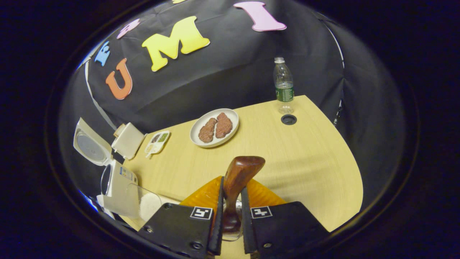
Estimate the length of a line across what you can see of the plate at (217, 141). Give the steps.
True size ~ 19.8 cm
Opposite edges: (191, 140), (238, 116)
Size in the image = sqrt((238 - 191)**2 + (140 - 116)**2) = 53 px
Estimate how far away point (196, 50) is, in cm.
39.1
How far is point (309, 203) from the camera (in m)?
0.144
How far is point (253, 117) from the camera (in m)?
0.405
